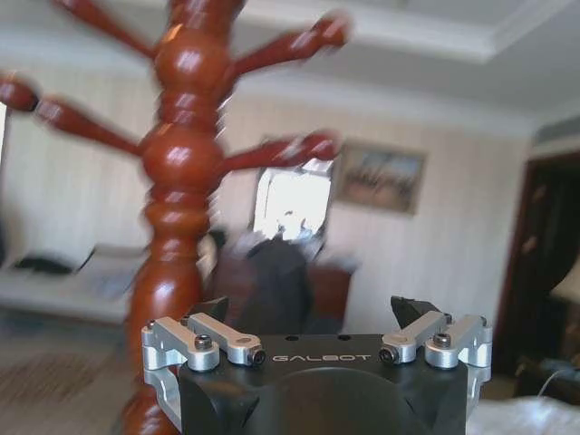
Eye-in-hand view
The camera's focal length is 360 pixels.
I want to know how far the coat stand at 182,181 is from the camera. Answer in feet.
About 1.1 ft.

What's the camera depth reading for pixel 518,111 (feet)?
About 11.0 ft.

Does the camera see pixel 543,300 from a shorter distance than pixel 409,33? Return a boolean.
False

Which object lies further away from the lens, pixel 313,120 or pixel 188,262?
Pixel 313,120.

